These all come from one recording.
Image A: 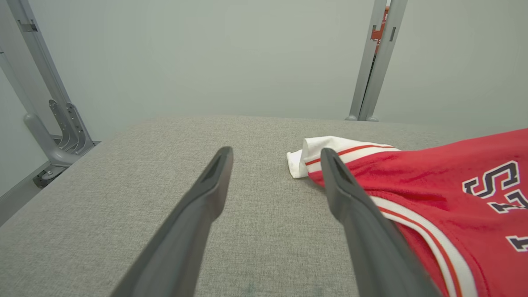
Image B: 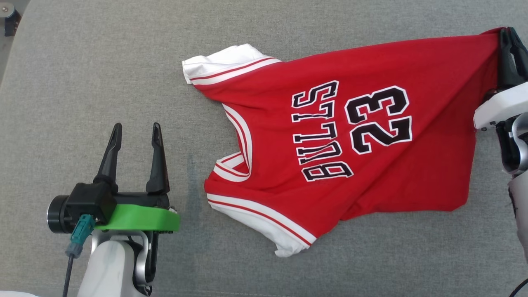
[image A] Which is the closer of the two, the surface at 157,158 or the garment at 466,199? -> the garment at 466,199
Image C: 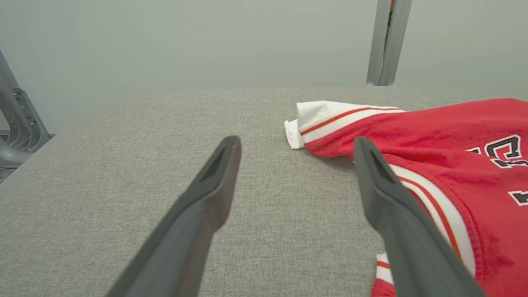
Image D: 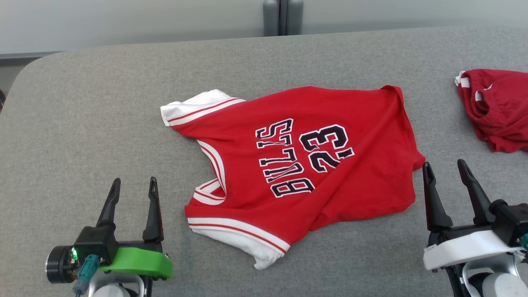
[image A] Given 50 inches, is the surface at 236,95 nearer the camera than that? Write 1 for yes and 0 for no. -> 1
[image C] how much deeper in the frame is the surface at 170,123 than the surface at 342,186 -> 4.4 inches
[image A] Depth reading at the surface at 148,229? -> 8.1 inches
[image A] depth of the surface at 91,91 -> 29.0 inches
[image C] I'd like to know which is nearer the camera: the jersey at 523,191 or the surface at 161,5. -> the jersey at 523,191
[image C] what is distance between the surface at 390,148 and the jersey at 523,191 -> 4.0 inches
